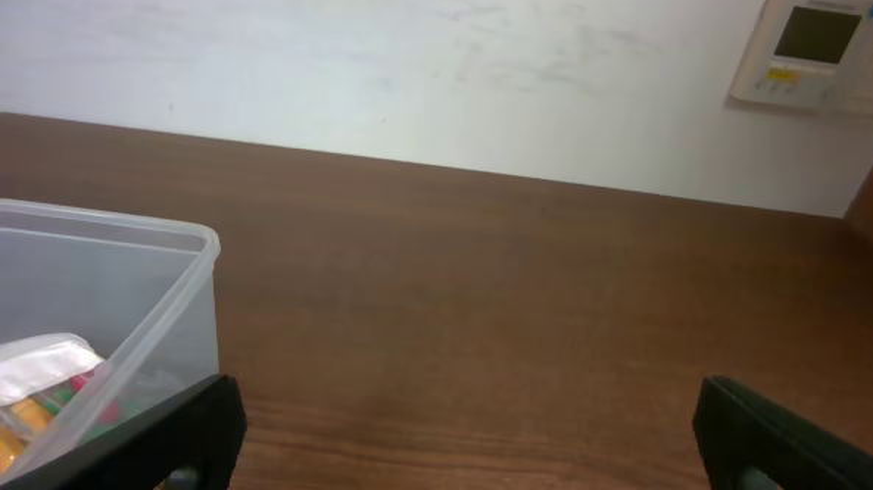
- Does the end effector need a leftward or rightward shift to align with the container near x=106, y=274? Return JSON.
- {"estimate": "left"}
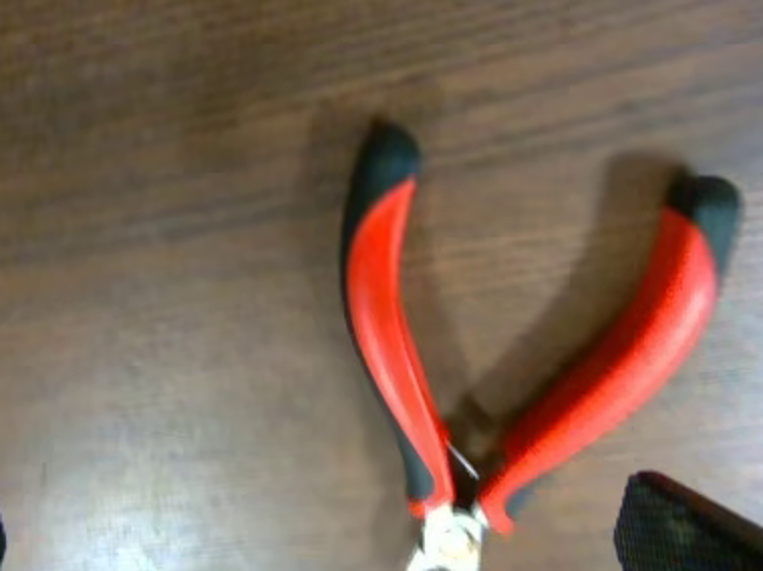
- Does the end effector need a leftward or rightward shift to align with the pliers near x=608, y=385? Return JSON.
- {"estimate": "right"}
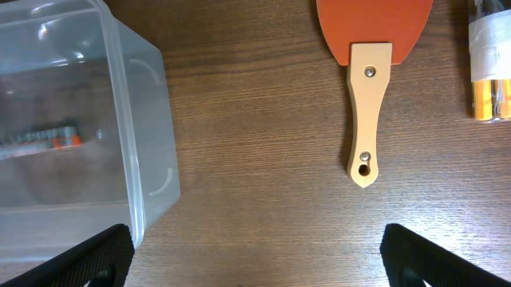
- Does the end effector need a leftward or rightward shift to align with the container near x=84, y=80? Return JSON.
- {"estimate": "left"}
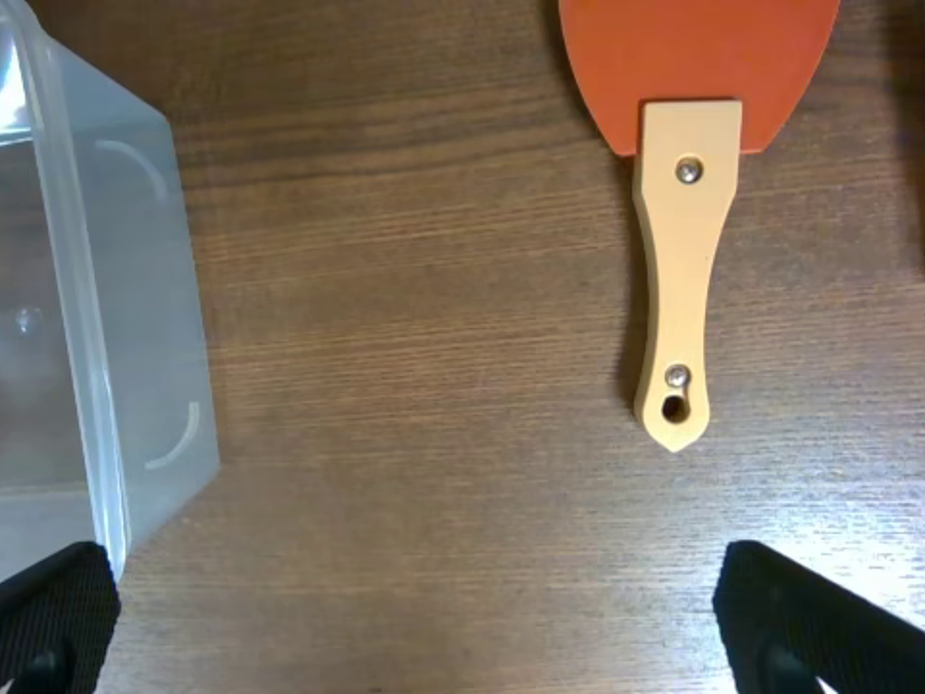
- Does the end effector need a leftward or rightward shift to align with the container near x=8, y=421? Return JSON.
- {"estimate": "left"}
